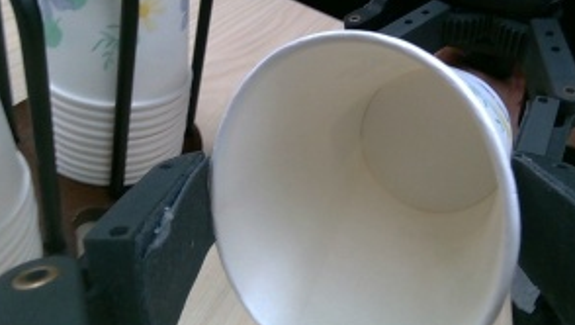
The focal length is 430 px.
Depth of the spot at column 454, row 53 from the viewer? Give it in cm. About 20.2 cm.
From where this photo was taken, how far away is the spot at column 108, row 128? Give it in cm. 19.7 cm, roughly.
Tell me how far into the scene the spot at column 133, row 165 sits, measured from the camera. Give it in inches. 8.5 in.
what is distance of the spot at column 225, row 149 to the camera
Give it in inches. Roughly 3.5 in.
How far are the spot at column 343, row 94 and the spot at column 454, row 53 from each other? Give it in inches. It comes to 4.3 in.
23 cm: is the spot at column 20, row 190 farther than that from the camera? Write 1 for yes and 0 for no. 0
